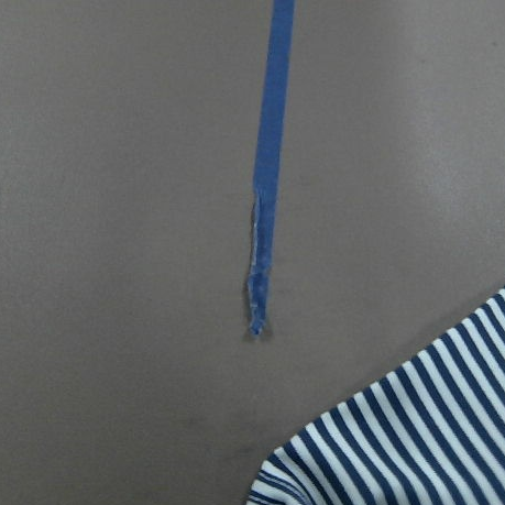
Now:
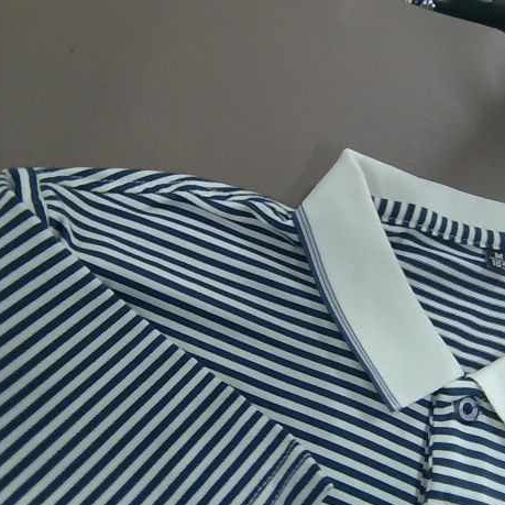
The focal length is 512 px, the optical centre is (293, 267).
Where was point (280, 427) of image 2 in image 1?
out of view
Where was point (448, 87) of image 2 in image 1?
out of view
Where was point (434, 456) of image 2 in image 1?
out of view
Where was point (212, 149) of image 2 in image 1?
out of view
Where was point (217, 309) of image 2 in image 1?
out of view
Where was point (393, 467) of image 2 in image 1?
out of view
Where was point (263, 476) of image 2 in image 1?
out of view
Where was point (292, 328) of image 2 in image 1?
out of view
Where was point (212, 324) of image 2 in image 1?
out of view
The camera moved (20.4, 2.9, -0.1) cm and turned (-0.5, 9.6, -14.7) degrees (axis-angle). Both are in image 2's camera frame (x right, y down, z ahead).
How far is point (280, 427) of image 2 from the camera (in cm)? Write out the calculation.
In image 1: out of view, so can't triangulate
Depth ≈ 20.2 cm
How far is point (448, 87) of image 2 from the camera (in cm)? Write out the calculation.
In image 1: out of view, so can't triangulate
Depth ≈ 29.2 cm
